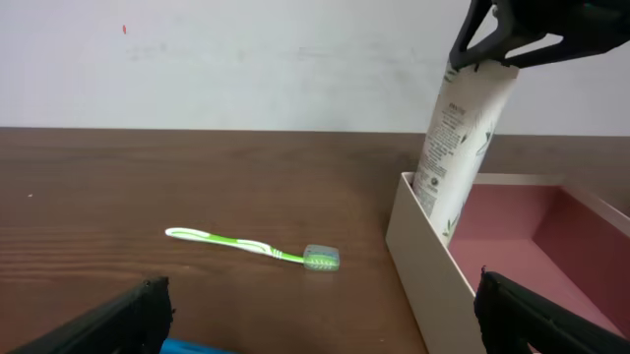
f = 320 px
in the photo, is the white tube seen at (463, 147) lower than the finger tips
no

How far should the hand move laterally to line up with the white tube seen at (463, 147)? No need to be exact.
11 centimetres to the right

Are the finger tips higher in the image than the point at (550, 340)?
yes

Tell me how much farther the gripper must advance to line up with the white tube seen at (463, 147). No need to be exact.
16 centimetres

